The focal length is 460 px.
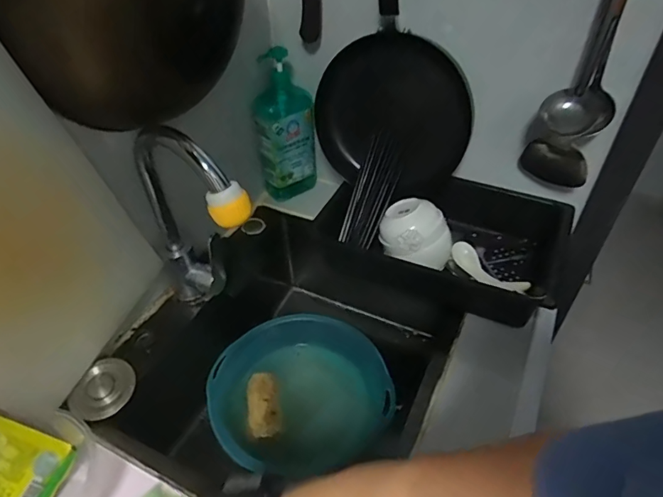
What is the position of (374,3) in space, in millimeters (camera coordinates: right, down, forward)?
(60, -337, 630)

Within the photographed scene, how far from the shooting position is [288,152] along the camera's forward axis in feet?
2.682

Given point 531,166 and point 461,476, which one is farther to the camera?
point 531,166

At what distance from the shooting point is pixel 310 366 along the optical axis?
0.811 m

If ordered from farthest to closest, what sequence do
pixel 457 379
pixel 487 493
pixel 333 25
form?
pixel 333 25 > pixel 457 379 > pixel 487 493

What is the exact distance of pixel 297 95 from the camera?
2.599ft

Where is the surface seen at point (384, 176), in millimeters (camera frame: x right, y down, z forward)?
(85, -116, 737)

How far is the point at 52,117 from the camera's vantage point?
1.512 ft

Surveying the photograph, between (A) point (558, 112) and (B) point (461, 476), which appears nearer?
(B) point (461, 476)

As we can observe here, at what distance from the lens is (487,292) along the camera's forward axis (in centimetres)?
63.9

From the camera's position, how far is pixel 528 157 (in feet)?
2.273

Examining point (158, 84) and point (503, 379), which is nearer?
point (158, 84)

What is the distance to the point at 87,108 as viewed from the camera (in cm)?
50.5

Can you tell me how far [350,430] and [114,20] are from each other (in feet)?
2.315

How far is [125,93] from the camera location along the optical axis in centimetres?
50.4

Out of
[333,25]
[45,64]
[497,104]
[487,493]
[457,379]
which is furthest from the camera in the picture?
[497,104]

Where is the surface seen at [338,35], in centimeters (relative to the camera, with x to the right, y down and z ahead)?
(1.2, -33.0, 71.2)

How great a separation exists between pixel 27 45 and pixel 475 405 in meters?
0.644

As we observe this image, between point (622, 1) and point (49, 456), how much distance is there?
0.806 meters

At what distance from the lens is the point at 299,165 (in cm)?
83.9

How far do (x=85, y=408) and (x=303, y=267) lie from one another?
0.455 metres

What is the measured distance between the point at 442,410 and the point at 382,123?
1.473ft

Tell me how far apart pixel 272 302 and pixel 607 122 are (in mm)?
677
